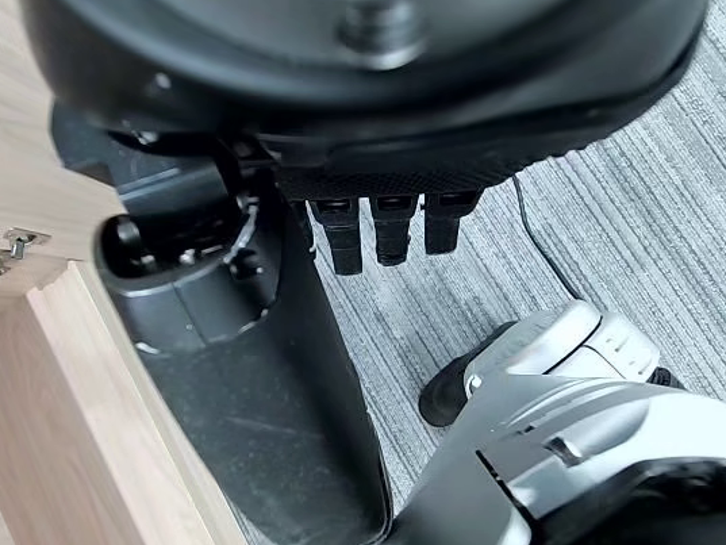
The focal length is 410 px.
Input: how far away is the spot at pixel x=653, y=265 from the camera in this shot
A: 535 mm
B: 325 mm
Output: A
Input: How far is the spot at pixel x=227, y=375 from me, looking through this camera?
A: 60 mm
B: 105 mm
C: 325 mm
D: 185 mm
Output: A
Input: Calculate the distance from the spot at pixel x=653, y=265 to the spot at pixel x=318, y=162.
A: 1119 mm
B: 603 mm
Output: B
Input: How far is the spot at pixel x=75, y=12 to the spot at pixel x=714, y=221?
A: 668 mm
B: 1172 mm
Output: A
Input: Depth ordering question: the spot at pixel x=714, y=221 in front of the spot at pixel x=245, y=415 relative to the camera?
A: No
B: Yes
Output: A
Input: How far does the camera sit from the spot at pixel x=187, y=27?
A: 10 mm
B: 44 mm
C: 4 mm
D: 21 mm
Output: B
